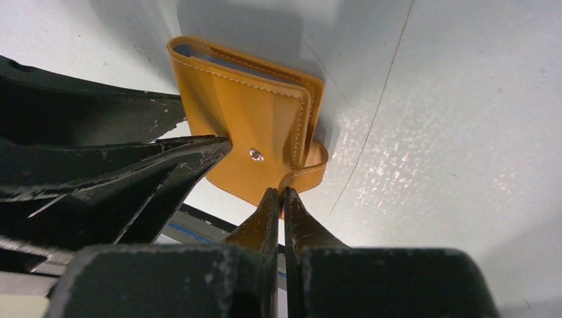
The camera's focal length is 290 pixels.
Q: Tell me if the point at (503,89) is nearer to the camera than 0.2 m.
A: yep
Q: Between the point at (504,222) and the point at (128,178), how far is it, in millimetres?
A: 185
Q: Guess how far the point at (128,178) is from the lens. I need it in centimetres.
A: 11.8
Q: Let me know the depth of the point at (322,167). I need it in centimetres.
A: 15.8
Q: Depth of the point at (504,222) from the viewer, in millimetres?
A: 149
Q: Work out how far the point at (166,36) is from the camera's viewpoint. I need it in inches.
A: 5.7
